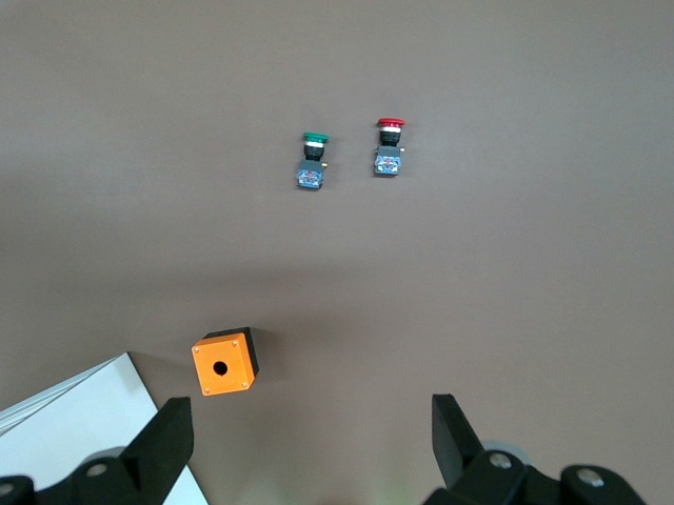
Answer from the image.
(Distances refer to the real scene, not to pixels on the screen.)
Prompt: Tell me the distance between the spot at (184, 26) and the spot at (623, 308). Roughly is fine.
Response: 78 centimeters

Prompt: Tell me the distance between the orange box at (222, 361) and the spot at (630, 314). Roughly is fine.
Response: 62 centimeters

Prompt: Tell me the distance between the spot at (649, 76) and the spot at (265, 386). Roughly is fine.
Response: 73 centimeters

